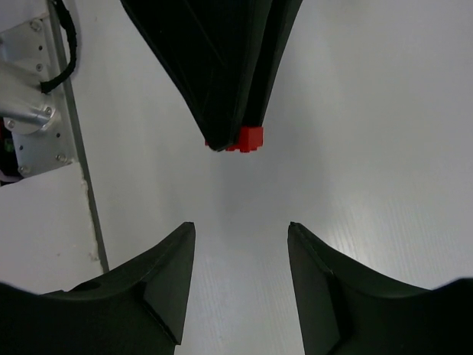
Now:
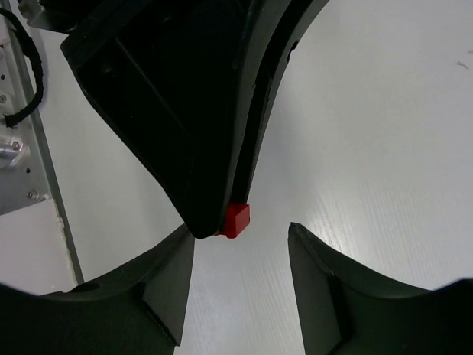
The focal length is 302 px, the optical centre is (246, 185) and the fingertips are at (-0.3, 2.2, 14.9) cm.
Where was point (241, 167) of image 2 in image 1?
[255, 92]
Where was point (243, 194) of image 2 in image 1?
[257, 119]
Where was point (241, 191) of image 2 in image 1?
[255, 116]
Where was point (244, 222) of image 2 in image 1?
[258, 142]
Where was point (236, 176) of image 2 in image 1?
[250, 95]
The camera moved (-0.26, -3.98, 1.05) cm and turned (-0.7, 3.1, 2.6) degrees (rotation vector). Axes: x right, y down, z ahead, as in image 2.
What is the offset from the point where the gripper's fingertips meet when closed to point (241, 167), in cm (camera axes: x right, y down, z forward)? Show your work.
In image 1: (255, 92)
Lens distortion: small
Without the rotation = (255, 92) rotated by (0.7, -3.1, -2.6) degrees = (234, 88)
Shift in y = 88 - 167 = -79 px
Pixels from centre = 88 - 185 = -97 px
Depth = (focal length × move down - pixels from centre × move ahead) / shift = (302 × (-3.98) - (-97) × 1.05) / (-79) = (-1201.96 - (-101.85)) / (-79) = -1100.11 / (-79) = 13.9 cm
Right of the camera = (x - centre x) × depth / focal length = (241 - 246) × 13.9 / 302 = -0.2 cm
Down from the camera = (y - centre y) × depth / focal length = (167 - 185) × 13.9 / 302 = -0.8 cm
Offset = (right, down, depth) - fingertips = (-0.2, -0.8, 13.9) - (-0.3, 2.2, 14.9) = (0.1, -3.0, -1.0) cm
Between the fingers? no
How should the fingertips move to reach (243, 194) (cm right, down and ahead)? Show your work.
In image 1: (257, 119)
Lens distortion: small
Without the rotation = (257, 119) rotated by (0.7, -3.1, -2.6) degrees = (238, 115)
Shift in y = 115 - 194 = -79 px
Pixels from centre = 115 - 185 = -70 px
Depth = (focal length × move down - pixels from centre × move ahead) / shift = (302 × (-3.98) - (-70) × 1.05) / (-79) = (-1201.96 - (-73.5)) / (-79) = -1128.46 / (-79) = 14.3 cm
Right of the camera = (x - centre x) × depth / focal length = (243 - 246) × 14.3 / 302 = -0.1 cm
Down from the camera = (y - centre y) × depth / focal length = (194 - 185) × 14.3 / 302 = 0.4 cm
Offset = (right, down, depth) - fingertips = (-0.1, 0.4, 14.3) - (-0.3, 2.2, 14.9) = (0.2, -1.8, -0.6) cm
Between the fingers? maybe
